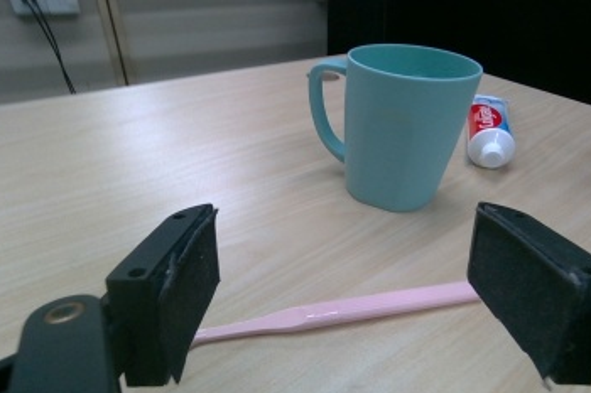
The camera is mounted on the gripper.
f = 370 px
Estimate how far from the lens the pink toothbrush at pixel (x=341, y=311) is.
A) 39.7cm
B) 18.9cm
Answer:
B) 18.9cm
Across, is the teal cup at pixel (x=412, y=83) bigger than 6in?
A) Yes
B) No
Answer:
B) No
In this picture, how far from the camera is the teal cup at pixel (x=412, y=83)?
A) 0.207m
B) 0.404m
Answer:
A) 0.207m
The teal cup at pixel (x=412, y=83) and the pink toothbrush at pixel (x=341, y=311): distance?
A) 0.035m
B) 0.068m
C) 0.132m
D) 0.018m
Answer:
C) 0.132m
